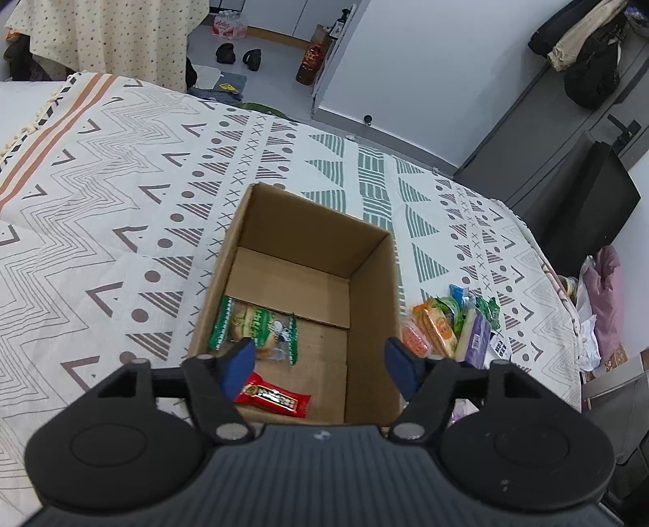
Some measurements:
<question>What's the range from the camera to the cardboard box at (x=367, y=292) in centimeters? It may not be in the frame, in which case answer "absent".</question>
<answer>31.6 cm</answer>
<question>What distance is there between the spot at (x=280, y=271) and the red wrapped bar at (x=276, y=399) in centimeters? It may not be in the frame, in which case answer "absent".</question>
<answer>14.6 cm</answer>
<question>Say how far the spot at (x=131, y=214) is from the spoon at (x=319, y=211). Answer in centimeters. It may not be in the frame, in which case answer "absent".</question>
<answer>absent</answer>
